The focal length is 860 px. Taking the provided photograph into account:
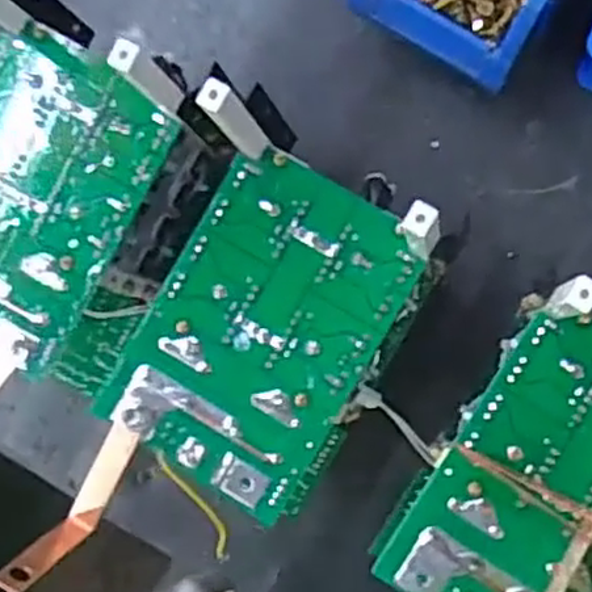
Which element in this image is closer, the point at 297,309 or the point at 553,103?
the point at 297,309

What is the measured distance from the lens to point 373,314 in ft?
1.404

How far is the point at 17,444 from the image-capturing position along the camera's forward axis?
59.1cm

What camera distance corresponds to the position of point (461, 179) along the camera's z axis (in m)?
0.551

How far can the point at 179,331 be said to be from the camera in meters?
0.443

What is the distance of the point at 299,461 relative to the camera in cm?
43.0

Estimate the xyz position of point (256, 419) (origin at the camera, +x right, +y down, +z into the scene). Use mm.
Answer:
(-20, 62, 433)

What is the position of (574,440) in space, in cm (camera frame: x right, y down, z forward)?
(13.5, 7.0, 40.8)

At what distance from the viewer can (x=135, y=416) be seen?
44.0cm

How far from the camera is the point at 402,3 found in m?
0.531

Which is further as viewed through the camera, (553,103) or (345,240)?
(553,103)

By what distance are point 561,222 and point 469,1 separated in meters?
0.148

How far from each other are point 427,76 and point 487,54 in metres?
0.054

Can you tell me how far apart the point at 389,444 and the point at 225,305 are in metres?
0.178

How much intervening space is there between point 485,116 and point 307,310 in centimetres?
20.9

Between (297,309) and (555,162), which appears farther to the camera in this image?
(555,162)

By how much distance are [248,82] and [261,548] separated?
306mm

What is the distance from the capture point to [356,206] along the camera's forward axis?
1.422 feet

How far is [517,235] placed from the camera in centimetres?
54.4

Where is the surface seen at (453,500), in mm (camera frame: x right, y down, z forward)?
(77, 101, 415)

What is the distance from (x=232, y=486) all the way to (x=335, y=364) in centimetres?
8.0
